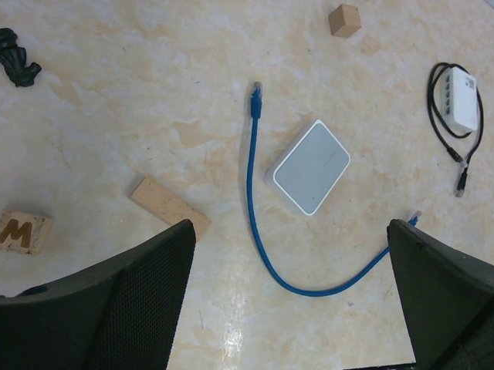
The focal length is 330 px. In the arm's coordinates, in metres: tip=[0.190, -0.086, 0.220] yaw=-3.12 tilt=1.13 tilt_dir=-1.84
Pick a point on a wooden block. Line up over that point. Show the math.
Wooden block: at (21, 231)
Going straight down, the gripper lands at: (181, 236)
Error right in the image ≈ -0.122 m
Error up in the image ≈ 0.002 m
Image right, in the arm's axes = (cos(yaw), sin(yaw)) = (cos(-3.12), sin(-3.12)) = (-1.000, -0.022)
Image up, in the arm's axes = (-sin(yaw), cos(yaw)) = (0.022, -1.000)
Move = error right × image right + error up × image up = -0.122 × (-1.000, -0.022) + 0.002 × (0.022, -1.000) = (0.122, 0.001) m
New position = tip + move = (0.190, -0.086) + (0.122, 0.001) = (0.312, -0.085) m
Length of the move = √(0.122² + 0.001²) = 0.122 m
Already lined up (within 0.02 m)? 0.122 ≥ 0.02, so no
